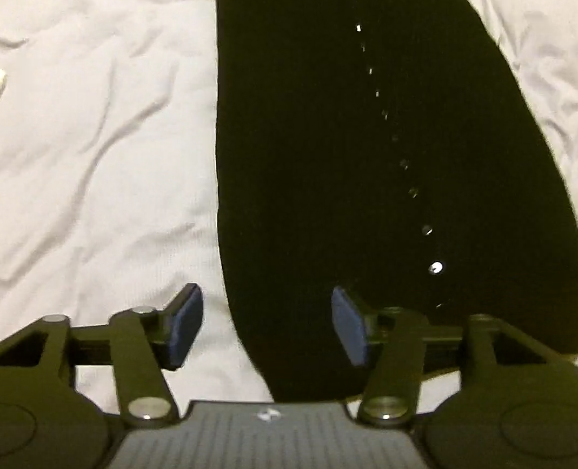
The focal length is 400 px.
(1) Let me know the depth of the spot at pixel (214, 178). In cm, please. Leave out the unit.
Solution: 42.3
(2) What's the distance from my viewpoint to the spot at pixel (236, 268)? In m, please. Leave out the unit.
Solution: 0.360
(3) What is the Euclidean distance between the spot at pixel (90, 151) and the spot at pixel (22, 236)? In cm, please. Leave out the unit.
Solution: 14.0
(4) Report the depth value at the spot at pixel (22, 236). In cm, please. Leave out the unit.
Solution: 40.1
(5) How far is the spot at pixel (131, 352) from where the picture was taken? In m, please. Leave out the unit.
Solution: 0.082
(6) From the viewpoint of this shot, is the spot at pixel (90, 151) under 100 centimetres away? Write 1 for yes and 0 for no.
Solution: 1
